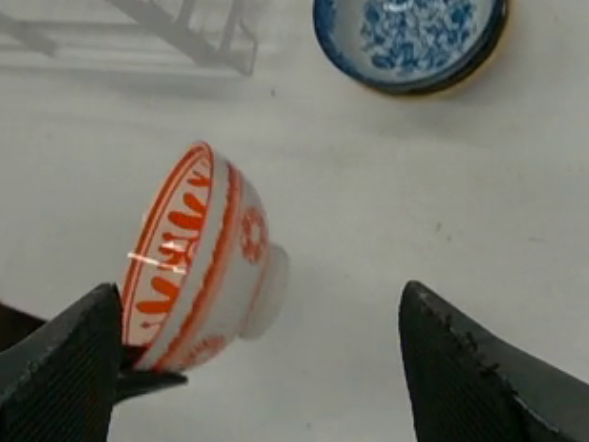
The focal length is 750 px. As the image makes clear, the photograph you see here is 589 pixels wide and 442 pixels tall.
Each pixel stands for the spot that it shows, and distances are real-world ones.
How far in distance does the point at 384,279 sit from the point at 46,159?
1.141ft

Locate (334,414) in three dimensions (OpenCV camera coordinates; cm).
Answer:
(2.6, 12.9, 50.9)

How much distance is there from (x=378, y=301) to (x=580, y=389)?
1.386 ft

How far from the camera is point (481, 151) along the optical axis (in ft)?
1.648

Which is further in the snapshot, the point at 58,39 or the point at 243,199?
the point at 58,39

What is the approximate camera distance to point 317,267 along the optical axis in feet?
1.765

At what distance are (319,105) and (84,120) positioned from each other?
0.234 meters

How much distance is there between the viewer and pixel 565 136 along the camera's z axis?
1.577ft

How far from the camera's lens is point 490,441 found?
9.2 centimetres

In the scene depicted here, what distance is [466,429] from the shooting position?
10.2cm

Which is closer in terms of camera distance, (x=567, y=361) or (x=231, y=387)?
(x=567, y=361)

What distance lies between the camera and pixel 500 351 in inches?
4.13

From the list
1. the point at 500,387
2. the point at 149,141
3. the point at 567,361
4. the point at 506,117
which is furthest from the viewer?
the point at 149,141

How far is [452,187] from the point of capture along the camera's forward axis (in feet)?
1.660

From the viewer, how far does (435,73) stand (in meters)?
0.452

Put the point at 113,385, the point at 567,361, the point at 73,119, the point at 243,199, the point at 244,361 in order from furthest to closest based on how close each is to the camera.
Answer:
the point at 73,119, the point at 244,361, the point at 567,361, the point at 243,199, the point at 113,385

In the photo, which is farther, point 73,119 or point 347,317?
point 73,119

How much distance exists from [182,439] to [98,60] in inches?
13.65

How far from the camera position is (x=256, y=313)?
1.129 ft

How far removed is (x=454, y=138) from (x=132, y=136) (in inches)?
11.04

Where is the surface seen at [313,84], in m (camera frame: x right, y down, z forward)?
(0.014, -0.104, 0.572)

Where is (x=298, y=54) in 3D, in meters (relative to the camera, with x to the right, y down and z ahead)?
(0.003, -0.131, 0.583)
